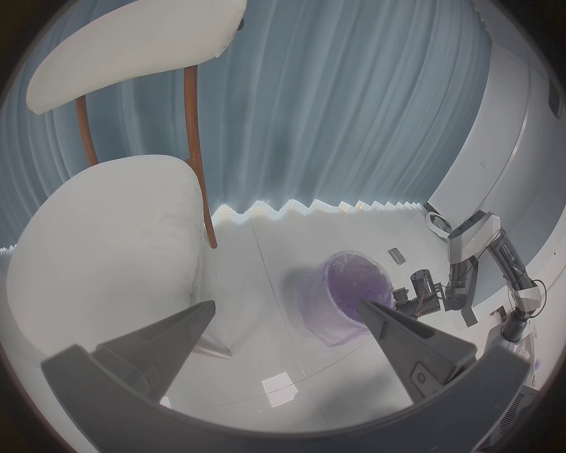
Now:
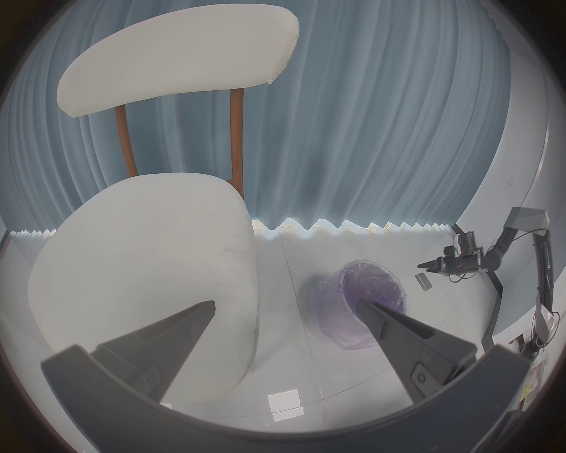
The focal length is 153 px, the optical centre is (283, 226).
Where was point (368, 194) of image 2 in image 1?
[337, 173]
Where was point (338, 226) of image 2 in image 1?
[308, 205]
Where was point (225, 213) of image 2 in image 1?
[172, 186]
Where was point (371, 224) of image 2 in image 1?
[342, 203]
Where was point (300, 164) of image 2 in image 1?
[265, 144]
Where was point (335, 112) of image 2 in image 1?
[298, 90]
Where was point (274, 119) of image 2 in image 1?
[235, 99]
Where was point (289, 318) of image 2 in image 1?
[263, 299]
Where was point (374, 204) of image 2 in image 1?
[343, 183]
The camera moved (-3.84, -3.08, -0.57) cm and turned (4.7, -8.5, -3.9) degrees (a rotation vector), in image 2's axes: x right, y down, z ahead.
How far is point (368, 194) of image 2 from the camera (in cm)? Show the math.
Same point in image 1: (337, 173)
Lens distortion: too large to triangulate
Estimated depth ≈ 83.4 cm
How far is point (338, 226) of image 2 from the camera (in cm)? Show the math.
Same point in image 1: (308, 205)
Lens distortion: small
With the camera's turn undone = (308, 205) rotated by (-4.7, 8.5, 3.9) degrees = (333, 220)
Disparity in y = 220 - 226 = -6 px, too small to triangulate
Estimated depth ≈ 90.4 cm
